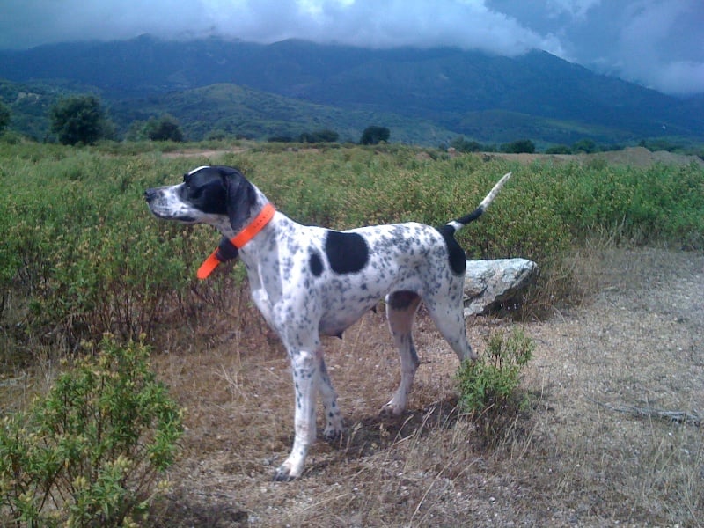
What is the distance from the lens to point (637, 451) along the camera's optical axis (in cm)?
405

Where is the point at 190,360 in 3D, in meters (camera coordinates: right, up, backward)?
(-1.24, -0.74, -5.42)

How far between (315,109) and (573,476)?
34.1 m

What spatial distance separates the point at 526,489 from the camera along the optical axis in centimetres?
370

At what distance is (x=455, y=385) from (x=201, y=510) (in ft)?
6.91

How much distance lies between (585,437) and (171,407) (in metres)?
2.51

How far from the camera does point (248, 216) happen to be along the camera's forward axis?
372cm

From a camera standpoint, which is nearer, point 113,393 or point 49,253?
point 113,393

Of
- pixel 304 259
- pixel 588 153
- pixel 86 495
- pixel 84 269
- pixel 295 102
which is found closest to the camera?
pixel 86 495

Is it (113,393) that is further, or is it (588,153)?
(588,153)

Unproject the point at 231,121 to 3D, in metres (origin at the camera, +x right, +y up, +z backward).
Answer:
(-5.53, 6.54, -32.50)

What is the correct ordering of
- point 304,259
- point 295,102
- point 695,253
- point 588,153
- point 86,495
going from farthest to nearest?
1. point 295,102
2. point 588,153
3. point 695,253
4. point 304,259
5. point 86,495

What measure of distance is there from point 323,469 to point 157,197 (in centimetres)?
172

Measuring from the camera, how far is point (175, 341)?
565cm

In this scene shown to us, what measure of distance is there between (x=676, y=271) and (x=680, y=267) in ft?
0.78

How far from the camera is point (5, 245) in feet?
18.0

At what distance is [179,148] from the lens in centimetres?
2623

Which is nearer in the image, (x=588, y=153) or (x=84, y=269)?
(x=84, y=269)

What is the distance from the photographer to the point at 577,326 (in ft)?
20.8

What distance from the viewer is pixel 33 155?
19391 millimetres

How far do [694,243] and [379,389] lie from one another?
6.01 meters

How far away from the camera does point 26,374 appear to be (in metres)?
5.07

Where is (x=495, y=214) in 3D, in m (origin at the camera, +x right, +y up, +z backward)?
(1.55, 0.54, -7.64)
